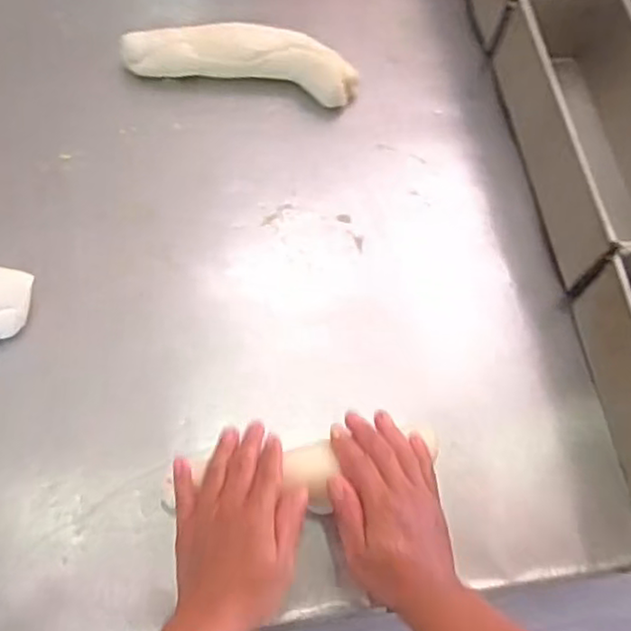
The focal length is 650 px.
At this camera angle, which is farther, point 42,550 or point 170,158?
point 170,158

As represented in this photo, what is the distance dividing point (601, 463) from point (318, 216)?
367 mm

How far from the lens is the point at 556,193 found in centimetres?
69.0

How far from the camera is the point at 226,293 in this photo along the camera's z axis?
2.080 feet

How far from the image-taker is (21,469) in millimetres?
528

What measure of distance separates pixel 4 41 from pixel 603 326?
712mm

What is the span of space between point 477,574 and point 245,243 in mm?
383

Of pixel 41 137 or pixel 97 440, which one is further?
pixel 41 137

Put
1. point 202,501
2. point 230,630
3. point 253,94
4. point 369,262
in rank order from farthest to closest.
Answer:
point 253,94 → point 369,262 → point 202,501 → point 230,630

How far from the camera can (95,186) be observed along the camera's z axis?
677 mm

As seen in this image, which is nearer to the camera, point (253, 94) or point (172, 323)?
point (172, 323)

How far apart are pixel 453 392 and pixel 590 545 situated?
0.588 ft

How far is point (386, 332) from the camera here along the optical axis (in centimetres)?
63.7

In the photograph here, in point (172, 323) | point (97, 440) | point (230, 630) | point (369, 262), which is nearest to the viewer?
point (230, 630)

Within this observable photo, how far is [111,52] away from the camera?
0.782 metres

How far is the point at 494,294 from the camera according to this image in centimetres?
66.1

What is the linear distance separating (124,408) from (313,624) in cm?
24.8

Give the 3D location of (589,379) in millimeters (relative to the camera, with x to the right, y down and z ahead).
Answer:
(263, 65, 631)

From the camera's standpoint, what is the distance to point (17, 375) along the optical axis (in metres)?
0.568

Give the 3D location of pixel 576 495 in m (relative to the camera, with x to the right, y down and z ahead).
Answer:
(0.237, 0.166, 0.582)

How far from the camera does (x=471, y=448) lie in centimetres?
58.5

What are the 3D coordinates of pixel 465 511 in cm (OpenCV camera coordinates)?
(13.4, 17.7, 56.4)

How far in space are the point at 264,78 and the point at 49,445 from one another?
0.463m
